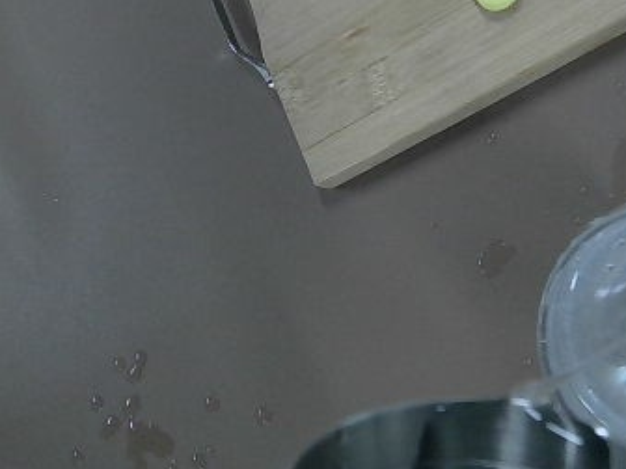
<question>Can you tell me which is farther away, the spot at pixel 293,438 or the spot at pixel 572,261?
A. the spot at pixel 293,438 B. the spot at pixel 572,261</question>
<answer>A. the spot at pixel 293,438</answer>
<question>Depth reading at the spot at pixel 95,241?
A. 1142 mm B. 112 mm C. 242 mm D. 526 mm</question>
<answer>D. 526 mm</answer>
<question>Which has the lower depth value, the spot at pixel 395,334 or the spot at pixel 142,384?
A. the spot at pixel 395,334 B. the spot at pixel 142,384</question>
<answer>A. the spot at pixel 395,334</answer>
